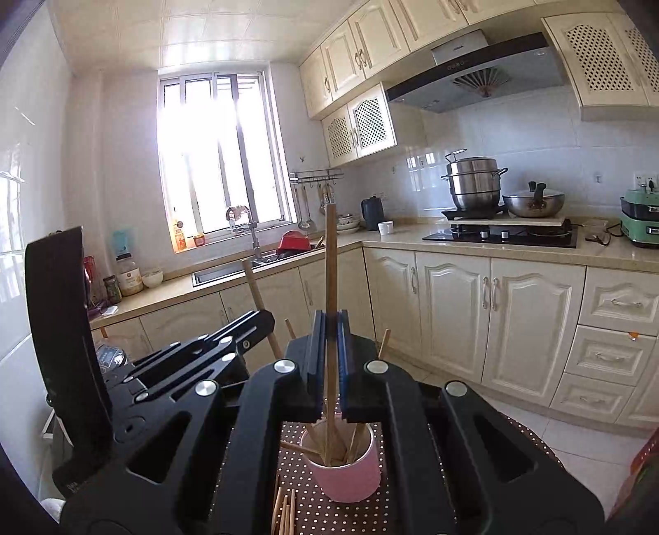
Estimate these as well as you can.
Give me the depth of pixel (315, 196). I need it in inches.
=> Around 78.1 in.
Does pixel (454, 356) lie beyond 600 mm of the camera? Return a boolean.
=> True
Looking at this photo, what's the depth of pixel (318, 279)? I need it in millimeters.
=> It's roughly 1382 mm from the lens.
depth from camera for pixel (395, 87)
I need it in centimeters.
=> 105.5 cm, roughly.
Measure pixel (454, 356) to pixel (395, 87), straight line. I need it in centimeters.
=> Straight line: 140.7 cm.
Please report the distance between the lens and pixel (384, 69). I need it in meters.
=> About 1.141 m.
